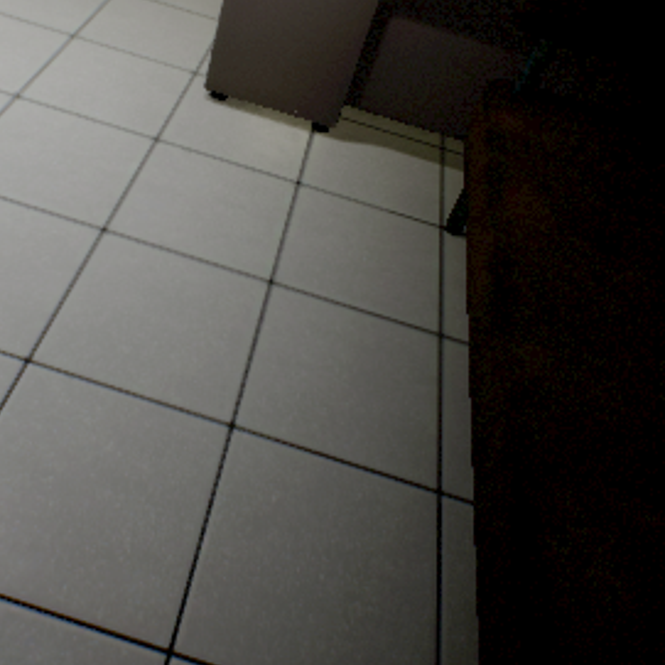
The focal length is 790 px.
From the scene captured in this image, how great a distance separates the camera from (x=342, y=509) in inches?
72.9

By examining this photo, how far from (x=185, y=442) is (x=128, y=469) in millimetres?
143

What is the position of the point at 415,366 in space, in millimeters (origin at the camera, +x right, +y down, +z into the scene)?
(211, 72, 2199)

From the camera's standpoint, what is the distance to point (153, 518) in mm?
1696

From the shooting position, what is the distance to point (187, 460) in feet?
5.93

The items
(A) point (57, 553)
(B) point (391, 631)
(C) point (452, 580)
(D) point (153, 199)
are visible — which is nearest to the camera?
(A) point (57, 553)

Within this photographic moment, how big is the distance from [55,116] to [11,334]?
0.94 m

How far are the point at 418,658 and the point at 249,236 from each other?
1179 mm

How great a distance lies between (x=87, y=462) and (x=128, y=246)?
0.68m

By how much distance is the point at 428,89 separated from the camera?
8.79 ft

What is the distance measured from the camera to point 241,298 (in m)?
2.17

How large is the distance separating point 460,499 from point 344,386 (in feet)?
1.22

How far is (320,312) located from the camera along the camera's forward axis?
2.23m

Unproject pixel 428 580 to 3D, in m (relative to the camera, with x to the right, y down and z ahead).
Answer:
(0.19, 0.49, 1.81)

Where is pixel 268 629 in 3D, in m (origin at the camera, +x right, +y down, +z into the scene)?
(-0.13, 0.54, 1.63)

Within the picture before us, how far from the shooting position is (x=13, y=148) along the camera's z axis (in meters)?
2.30

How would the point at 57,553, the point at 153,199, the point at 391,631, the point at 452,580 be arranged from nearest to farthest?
the point at 57,553 → the point at 391,631 → the point at 452,580 → the point at 153,199

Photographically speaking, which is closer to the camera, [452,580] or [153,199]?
[452,580]

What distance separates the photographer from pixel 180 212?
2328mm

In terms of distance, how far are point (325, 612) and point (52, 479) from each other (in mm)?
605

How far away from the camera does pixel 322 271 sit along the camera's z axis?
7.68 ft

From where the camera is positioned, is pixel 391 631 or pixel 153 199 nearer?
pixel 391 631

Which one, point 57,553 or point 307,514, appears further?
point 307,514
